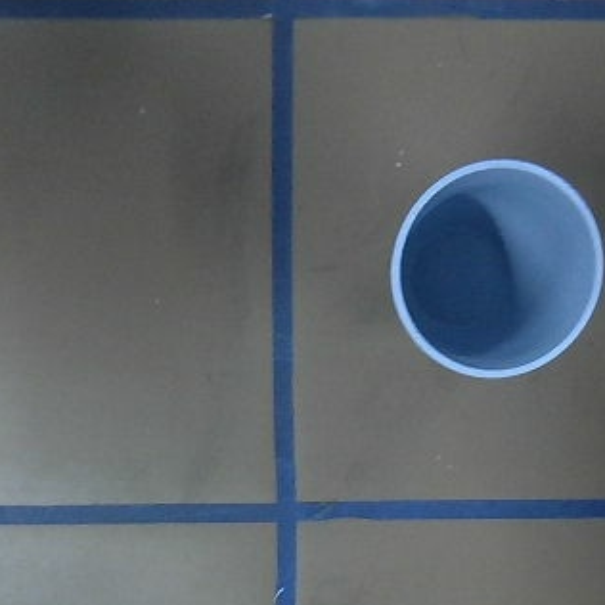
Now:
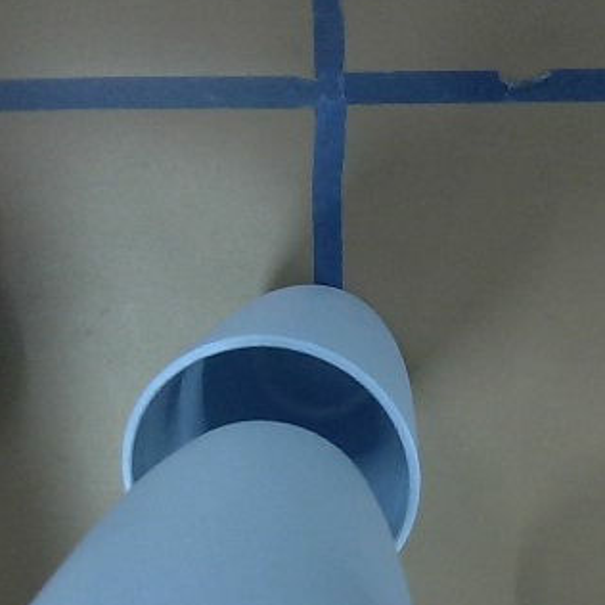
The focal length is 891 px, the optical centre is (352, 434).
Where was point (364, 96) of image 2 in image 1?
out of view
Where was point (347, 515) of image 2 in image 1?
out of view
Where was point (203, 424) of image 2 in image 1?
out of view
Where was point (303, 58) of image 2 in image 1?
out of view
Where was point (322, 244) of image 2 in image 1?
out of view
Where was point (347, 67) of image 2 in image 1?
out of view
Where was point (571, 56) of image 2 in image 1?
out of view
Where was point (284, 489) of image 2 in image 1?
out of view
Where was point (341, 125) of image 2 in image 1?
out of view
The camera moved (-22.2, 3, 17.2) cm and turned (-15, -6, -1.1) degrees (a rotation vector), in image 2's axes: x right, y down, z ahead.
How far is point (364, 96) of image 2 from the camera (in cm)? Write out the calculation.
Same point in image 1: out of view, so can't triangulate
Estimated depth ≈ 28.7 cm
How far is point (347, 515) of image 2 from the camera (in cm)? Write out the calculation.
Same point in image 1: out of view, so can't triangulate
Estimated depth ≈ 17.3 cm
